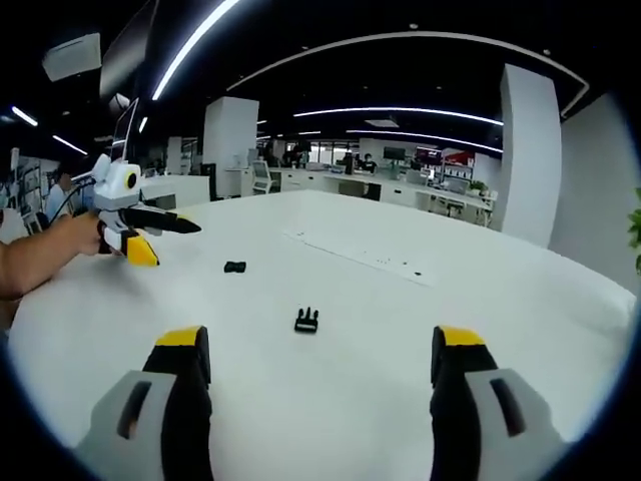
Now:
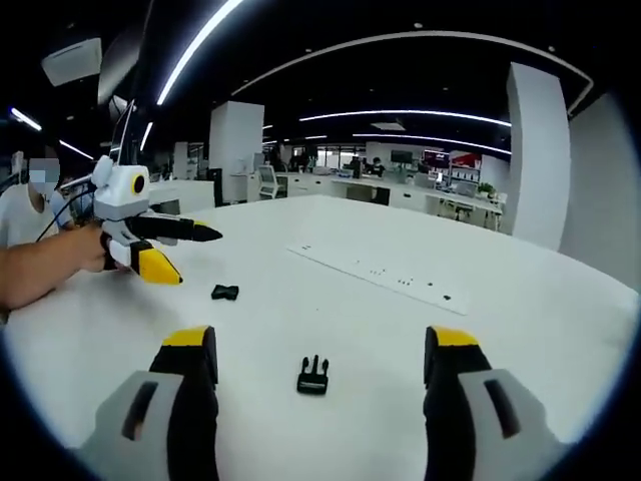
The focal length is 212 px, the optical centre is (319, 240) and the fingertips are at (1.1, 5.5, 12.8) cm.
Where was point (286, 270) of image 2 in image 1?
[282, 251]
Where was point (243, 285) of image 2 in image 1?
[248, 262]
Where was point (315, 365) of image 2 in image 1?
[308, 313]
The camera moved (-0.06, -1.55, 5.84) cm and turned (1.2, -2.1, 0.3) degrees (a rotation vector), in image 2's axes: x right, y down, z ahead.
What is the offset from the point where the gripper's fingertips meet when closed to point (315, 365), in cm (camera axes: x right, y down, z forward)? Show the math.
Match in image 1: (308, 313)
Lens distortion: too large to triangulate
Depth by eye ≈ 13.3 cm
Right of the camera ≈ -0.3 cm
Down from the camera ≈ 9.0 cm
Offset = (right, down, depth) − fingertips = (-0.3, 9.0, 13.3) − (1.1, 5.5, 12.8) = (-1.4, 3.5, 0.5) cm
Is that point where the fingertips would close? no
